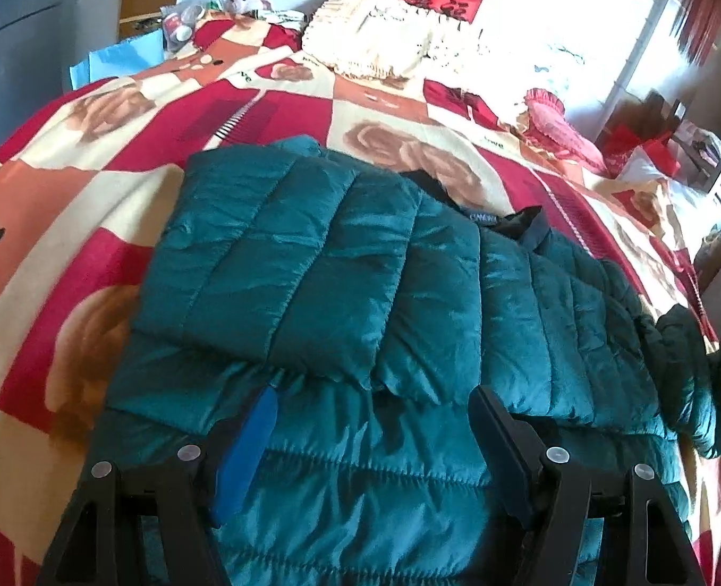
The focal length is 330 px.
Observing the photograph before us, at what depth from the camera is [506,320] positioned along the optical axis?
173 mm

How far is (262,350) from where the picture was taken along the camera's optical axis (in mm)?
144

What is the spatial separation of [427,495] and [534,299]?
0.14m

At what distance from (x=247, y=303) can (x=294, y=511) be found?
3.89 inches

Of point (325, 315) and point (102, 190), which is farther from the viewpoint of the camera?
point (102, 190)

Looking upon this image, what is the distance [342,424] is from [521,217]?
29.3cm

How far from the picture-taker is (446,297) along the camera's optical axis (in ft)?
0.56

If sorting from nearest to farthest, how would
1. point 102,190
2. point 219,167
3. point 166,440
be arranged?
point 166,440
point 219,167
point 102,190

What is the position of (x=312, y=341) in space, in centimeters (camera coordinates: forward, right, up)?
(14.8, -2.2, -2.2)

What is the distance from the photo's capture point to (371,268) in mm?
173

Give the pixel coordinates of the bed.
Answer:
(84, 186)

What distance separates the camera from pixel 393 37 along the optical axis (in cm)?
75.0

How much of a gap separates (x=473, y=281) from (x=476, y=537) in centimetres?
13.9

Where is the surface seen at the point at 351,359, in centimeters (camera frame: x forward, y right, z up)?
(14.6, -0.4, -3.0)

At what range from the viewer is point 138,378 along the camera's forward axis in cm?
12.9

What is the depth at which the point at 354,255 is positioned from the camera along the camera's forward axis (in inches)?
6.97

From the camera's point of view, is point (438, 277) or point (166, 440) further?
point (438, 277)

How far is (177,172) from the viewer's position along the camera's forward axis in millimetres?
270
